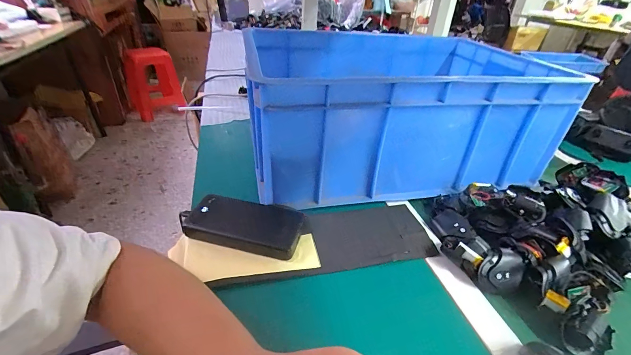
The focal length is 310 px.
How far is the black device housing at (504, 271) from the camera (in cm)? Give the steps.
Edges: (477, 271), (525, 271)
Real span ≈ 5.6 cm
Span in the image = 525 - 477 = 48 px
Depth = focal length × real span / span in the image = 310 × 5.6 / 48 = 36.2 cm
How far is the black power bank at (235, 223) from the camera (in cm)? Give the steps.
Edges: (180, 212), (298, 240)
Real span ≈ 16.4 cm
Span in the image = √((298 - 180)² + (240 - 212)²) = 121 px
Depth = focal length × real span / span in the image = 310 × 16.4 / 121 = 42.0 cm
